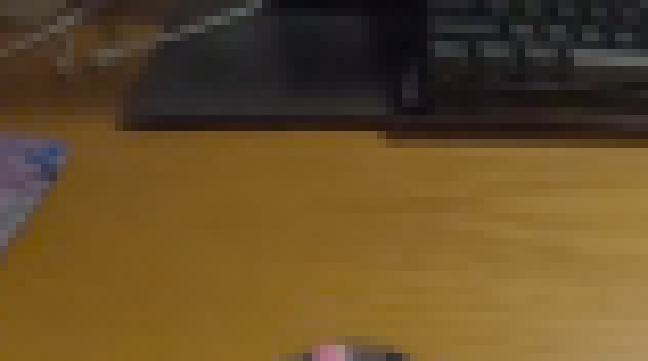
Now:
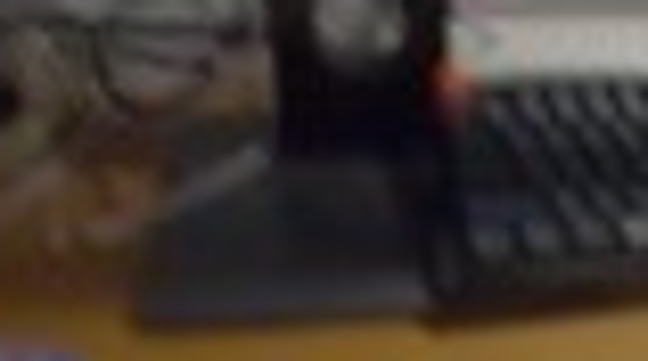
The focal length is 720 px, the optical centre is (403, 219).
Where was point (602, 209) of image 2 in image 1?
[553, 38]
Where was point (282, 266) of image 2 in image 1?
[262, 81]
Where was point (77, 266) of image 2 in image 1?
[79, 84]
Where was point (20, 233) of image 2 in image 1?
[31, 63]
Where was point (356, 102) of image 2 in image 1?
out of view
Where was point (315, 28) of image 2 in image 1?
out of view
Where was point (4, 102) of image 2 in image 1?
out of view
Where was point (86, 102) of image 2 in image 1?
out of view
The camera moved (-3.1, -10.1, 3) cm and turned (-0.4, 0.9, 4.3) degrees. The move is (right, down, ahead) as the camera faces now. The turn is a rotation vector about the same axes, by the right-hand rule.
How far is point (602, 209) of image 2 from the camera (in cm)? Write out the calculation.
Match in image 1: (553, 38)
Lens distortion: too large to triangulate
Estimated depth ~ 34.4 cm
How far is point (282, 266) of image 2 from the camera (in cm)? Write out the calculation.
Match in image 1: (262, 81)
Lens distortion: small
With the camera's turn undone = (262, 81) rotated by (0.4, -0.9, -4.3) degrees = (240, 87)
Shift in y = 87 - 266 = -179 px
Pixels from centre = 87 - 219 = -132 px
Depth = (focal length * move down - pixels from centre * move ahead) / shift = (720 * (-10.1) - (-132) * 3) / (-179) = (-7272 - (-396)) / (-179) = -6876 / (-179) = 38.4 cm
